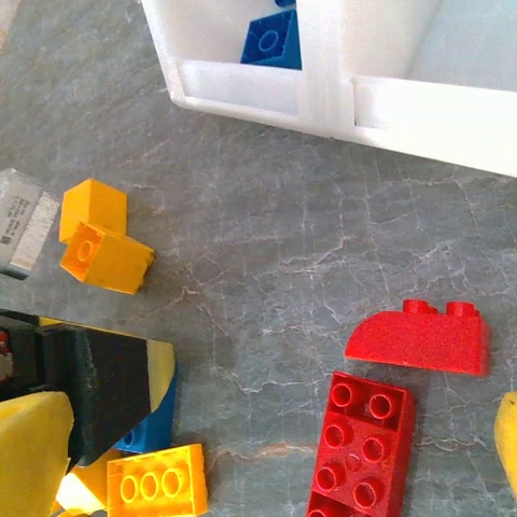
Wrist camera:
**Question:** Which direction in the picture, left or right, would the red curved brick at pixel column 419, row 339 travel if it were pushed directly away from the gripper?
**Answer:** Right

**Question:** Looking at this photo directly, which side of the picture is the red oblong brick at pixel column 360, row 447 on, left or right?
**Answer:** Right

